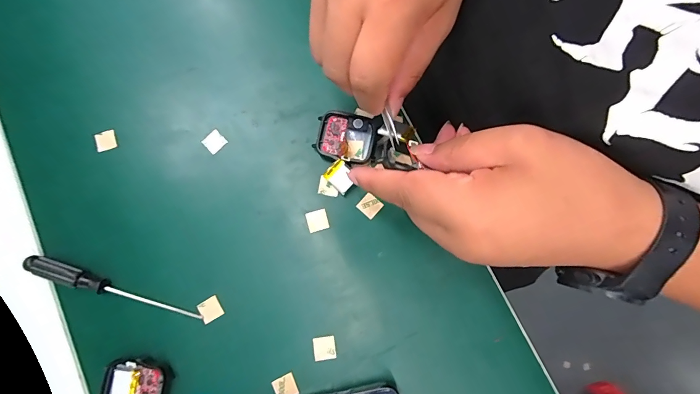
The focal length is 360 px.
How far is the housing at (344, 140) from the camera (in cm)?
27.6
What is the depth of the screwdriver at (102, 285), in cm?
25.8
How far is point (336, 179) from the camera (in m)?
0.27
